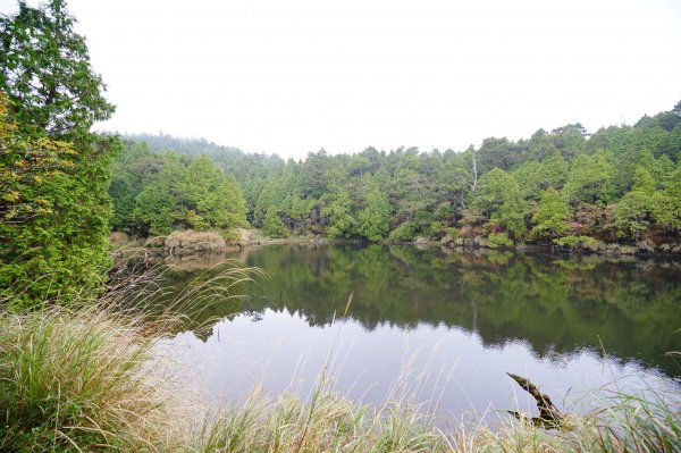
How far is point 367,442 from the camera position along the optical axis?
2.06 meters

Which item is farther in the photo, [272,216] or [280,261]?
[272,216]

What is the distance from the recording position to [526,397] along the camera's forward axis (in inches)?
250

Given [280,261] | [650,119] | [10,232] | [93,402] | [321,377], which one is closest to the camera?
[93,402]

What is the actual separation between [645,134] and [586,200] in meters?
11.8

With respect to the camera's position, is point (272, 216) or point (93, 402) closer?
point (93, 402)

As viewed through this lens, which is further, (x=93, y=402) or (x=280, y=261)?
(x=280, y=261)

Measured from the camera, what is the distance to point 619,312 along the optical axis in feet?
36.6

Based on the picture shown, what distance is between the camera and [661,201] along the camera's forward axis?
70.6 ft

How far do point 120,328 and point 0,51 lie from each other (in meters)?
7.35

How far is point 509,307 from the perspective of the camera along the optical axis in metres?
12.0

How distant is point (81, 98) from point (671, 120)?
47.4 m

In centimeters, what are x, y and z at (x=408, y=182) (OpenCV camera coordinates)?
(717, -470, 3766)

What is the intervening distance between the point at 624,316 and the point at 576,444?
12.0m

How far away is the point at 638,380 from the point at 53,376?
8.43 metres

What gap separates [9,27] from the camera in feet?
21.6

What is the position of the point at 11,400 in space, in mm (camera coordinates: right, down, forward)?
(-1375, 727, 1483)

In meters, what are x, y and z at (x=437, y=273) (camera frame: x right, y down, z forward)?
(5.07, 2.43, 18.53)

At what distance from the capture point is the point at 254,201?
144 ft

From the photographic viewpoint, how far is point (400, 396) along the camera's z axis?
2244 mm

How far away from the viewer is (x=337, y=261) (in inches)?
922

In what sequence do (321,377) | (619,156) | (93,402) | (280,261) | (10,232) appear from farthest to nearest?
(619,156), (280,261), (10,232), (321,377), (93,402)

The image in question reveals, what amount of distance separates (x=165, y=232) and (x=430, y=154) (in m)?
31.7
